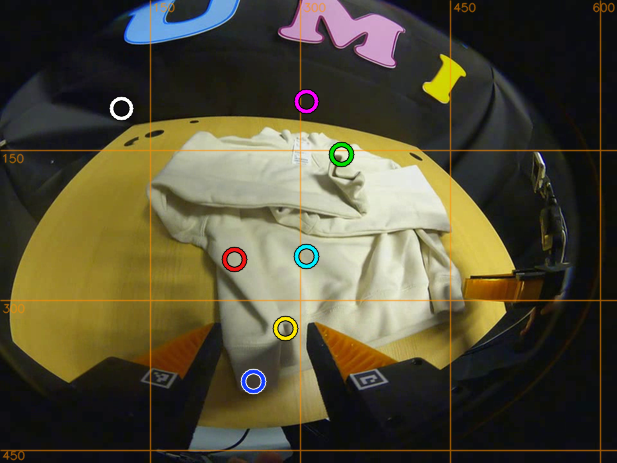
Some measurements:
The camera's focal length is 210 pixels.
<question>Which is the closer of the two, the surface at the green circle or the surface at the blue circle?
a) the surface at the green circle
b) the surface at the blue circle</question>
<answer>b</answer>
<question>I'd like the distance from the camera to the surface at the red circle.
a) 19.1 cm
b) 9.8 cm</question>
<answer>a</answer>
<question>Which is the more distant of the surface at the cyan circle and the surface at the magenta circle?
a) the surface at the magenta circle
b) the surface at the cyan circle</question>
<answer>a</answer>
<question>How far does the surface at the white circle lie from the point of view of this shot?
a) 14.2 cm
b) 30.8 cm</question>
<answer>b</answer>
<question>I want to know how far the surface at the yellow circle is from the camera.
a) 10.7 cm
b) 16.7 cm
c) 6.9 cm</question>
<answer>b</answer>
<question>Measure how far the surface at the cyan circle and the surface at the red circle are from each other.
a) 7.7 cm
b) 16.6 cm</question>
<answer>a</answer>
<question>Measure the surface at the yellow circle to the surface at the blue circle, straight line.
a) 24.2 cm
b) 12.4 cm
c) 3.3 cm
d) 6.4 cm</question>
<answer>d</answer>
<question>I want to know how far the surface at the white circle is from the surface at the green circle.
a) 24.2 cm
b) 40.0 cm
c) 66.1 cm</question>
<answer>c</answer>
